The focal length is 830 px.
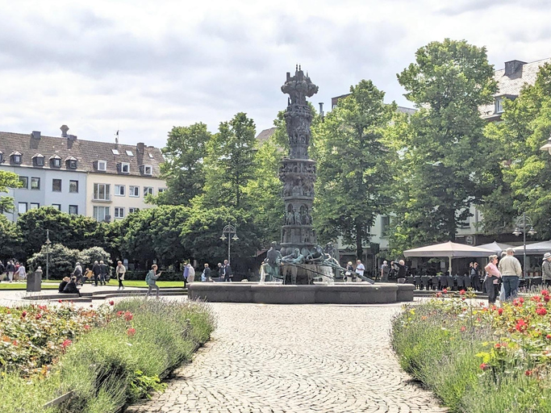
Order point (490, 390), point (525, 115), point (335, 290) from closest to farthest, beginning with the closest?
point (490, 390), point (335, 290), point (525, 115)

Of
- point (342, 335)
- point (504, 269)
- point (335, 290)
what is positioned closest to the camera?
point (342, 335)

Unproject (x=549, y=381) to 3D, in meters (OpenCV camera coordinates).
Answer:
(2.13, 1.35, 6.39)

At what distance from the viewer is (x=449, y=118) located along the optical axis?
4604cm

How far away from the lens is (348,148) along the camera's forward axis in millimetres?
51664

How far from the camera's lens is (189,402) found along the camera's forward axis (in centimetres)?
881

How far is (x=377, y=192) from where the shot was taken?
5162 cm

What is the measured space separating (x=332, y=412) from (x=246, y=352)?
5.24m

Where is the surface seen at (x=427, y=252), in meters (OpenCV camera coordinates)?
(6.87, 2.07, 37.40)

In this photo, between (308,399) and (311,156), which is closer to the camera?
(308,399)

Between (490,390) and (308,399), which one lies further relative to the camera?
(308,399)

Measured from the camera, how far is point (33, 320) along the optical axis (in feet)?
33.7

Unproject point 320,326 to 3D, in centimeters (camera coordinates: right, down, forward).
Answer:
(100, 264, 1820)

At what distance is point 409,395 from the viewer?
941 cm

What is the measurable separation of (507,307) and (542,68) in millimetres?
36285

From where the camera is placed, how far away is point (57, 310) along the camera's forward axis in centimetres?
1225

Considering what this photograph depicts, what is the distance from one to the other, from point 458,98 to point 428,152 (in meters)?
3.45

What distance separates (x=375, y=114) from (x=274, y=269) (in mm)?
24348

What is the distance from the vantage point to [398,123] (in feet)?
168

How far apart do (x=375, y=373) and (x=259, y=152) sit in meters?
50.5

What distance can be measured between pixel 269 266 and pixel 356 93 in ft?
80.0

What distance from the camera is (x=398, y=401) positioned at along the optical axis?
9.04 meters
